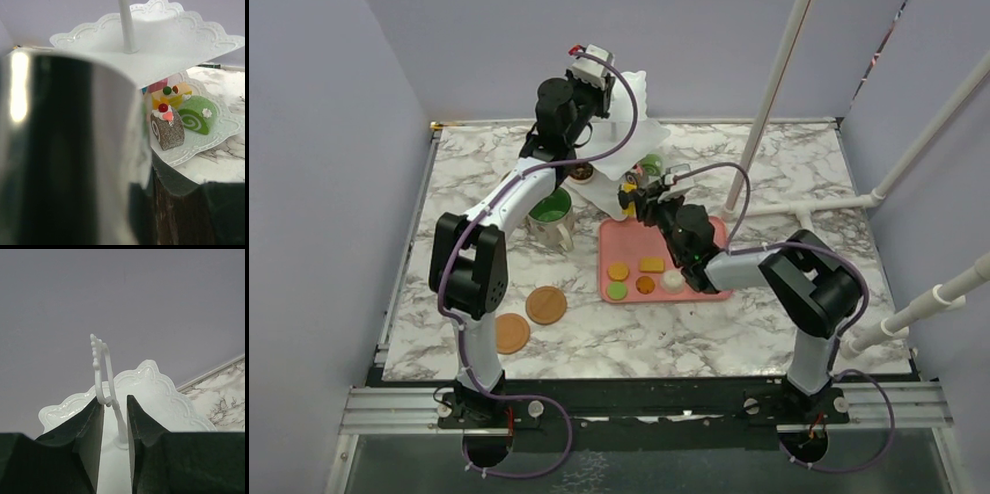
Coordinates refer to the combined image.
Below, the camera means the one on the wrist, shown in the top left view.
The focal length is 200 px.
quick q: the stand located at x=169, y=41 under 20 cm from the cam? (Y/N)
N
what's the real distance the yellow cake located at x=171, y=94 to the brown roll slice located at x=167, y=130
7.9 cm
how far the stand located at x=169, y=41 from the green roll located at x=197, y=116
11.2 cm
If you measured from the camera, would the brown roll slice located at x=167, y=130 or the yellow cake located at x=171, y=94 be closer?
the brown roll slice
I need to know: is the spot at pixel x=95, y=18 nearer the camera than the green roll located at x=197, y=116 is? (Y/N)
N
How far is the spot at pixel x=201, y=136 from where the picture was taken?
30.8 cm
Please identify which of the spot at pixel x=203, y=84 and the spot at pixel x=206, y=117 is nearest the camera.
the spot at pixel x=206, y=117
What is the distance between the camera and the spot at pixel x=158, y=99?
30.9 cm
